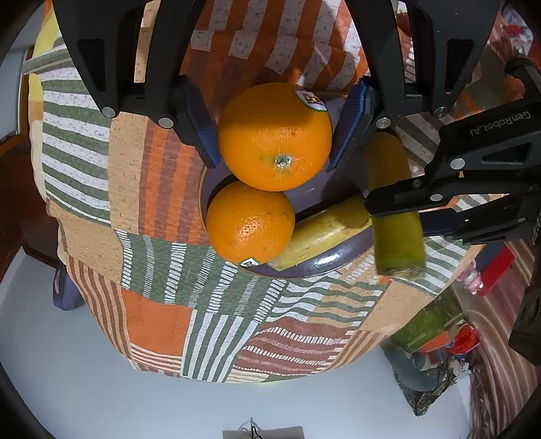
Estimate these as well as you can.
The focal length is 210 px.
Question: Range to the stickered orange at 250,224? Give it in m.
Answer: 0.135

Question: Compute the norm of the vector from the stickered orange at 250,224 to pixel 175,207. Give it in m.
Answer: 0.083

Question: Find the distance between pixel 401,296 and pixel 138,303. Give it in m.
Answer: 0.440

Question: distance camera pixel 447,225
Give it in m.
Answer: 0.108

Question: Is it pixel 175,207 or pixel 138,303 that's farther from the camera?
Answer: pixel 138,303

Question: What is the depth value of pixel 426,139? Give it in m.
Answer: 0.160

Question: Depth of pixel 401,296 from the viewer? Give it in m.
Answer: 0.314

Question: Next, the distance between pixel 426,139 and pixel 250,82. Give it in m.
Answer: 0.174

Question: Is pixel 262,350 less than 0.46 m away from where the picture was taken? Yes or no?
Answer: Yes

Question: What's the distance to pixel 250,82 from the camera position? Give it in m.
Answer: 0.116

